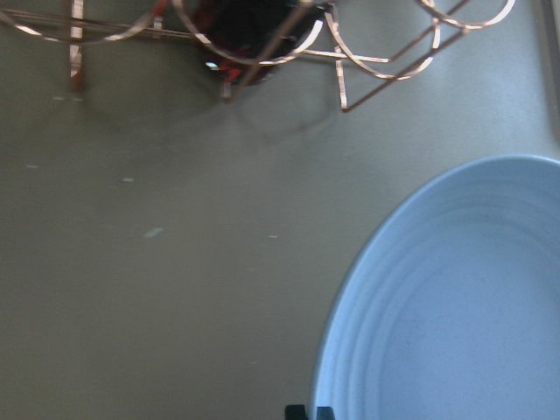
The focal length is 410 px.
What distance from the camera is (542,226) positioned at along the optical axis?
205 mm

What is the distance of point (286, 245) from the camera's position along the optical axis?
0.839 feet

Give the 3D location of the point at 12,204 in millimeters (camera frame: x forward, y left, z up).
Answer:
(198, 131, 4)

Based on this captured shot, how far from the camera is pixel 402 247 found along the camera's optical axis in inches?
7.03

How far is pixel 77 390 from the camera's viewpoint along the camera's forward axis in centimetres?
19.8

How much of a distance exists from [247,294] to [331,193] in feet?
0.29

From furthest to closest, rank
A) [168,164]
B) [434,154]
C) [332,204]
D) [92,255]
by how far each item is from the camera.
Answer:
[434,154]
[332,204]
[168,164]
[92,255]

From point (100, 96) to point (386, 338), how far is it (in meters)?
0.19

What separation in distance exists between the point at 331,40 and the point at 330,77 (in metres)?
0.03

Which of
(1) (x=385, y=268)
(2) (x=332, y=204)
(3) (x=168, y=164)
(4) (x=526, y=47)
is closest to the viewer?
(1) (x=385, y=268)

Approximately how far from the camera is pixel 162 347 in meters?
0.22

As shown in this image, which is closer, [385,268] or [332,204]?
[385,268]

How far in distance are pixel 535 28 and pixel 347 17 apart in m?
0.23

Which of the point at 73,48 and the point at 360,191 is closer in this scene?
the point at 73,48

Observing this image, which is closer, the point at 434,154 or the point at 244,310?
the point at 244,310

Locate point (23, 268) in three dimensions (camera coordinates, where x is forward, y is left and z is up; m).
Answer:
(0.196, 0.124, -0.027)

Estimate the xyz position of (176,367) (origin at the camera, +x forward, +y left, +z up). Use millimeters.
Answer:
(219, 56, -83)

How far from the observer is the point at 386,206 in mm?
291

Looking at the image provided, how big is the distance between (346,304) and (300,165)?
0.411 ft

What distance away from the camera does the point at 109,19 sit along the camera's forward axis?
0.23 m

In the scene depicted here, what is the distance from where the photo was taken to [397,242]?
175 mm

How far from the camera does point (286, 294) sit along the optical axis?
0.824 ft

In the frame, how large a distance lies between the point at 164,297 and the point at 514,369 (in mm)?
182
